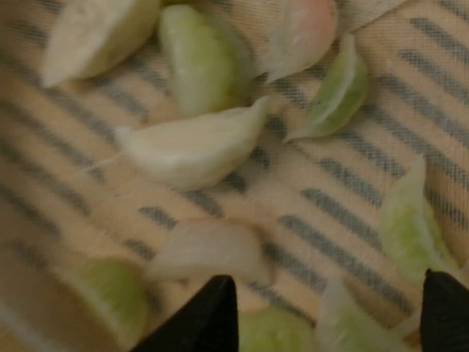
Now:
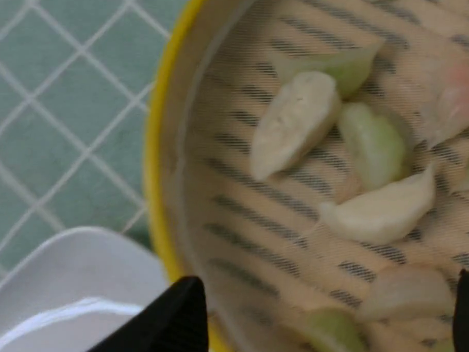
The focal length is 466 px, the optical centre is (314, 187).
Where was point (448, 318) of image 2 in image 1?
[258, 287]
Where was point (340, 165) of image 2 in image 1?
[160, 85]
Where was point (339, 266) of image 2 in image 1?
[139, 209]
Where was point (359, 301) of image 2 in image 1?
[154, 255]
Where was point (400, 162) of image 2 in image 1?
[224, 90]
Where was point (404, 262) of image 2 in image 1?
[219, 216]
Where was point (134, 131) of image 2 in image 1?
out of view
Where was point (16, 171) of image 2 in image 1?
out of view
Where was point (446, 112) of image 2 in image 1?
[290, 42]
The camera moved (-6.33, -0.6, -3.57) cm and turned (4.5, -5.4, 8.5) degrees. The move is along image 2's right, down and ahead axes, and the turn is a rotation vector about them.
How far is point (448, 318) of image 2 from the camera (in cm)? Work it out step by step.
In image 1: (258, 287)
Lens distortion: small
Corrected for the turn = (258, 287) rotated by (-4.5, 5.4, -8.5) degrees = (320, 329)
Shift in x = 320 - 448 = -128 px
Pixels from centre = 320 - 314 = 6 px
Depth = (focal length * move right - pixels from centre * move ahead) / shift = (466 * (-6.33) - 6 * (-3.57)) / (-128) = (-2949.78 - (-21.42)) / (-128) = -2928.36 / (-128) = 22.9 cm
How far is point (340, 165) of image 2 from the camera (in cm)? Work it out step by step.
In image 1: (160, 85)
Lens distortion: small
Corrected for the turn = (160, 85) rotated by (-4.5, 5.4, -8.5) degrees = (199, 145)
Shift in x = 199 - 340 = -141 px
Pixels from centre = 199 - 314 = -115 px
Depth = (focal length * move right - pixels from centre * move ahead) / shift = (466 * (-6.33) - (-115) * (-3.57)) / (-141) = (-2949.78 - 410.55) / (-141) = -3360.33 / (-141) = 23.8 cm
